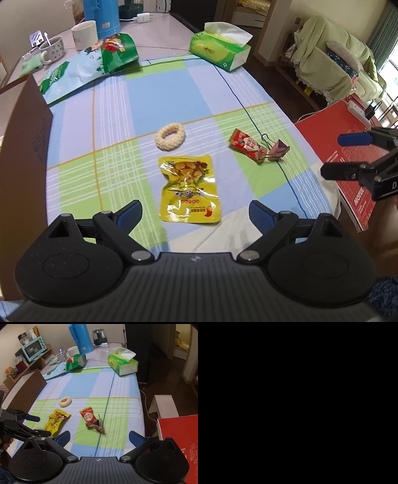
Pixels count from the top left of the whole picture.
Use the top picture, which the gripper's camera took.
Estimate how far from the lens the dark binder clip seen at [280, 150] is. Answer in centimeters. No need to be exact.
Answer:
28 centimeters.
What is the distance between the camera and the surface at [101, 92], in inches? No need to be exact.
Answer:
13 inches.
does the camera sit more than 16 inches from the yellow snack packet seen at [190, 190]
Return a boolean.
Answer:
False
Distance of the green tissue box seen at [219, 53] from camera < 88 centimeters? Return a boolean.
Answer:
True
